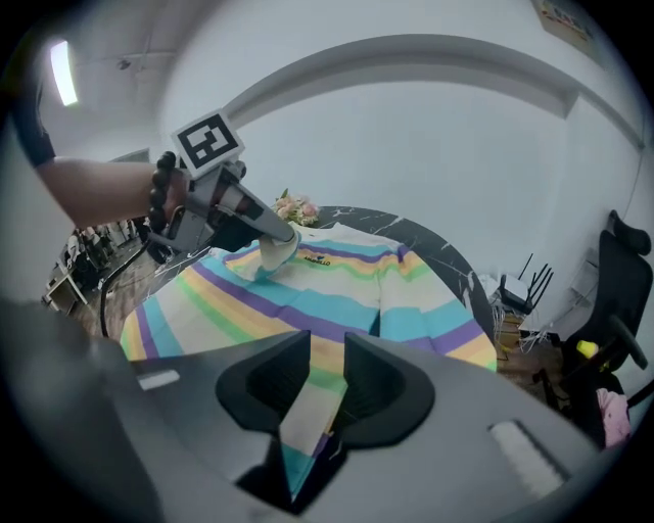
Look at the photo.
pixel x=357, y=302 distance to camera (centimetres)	19
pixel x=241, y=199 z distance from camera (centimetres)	16
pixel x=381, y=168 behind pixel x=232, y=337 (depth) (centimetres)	54
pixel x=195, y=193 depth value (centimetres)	12
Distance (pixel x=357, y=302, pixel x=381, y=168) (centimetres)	76
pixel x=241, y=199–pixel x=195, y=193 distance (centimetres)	5
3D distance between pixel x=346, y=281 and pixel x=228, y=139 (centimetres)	24
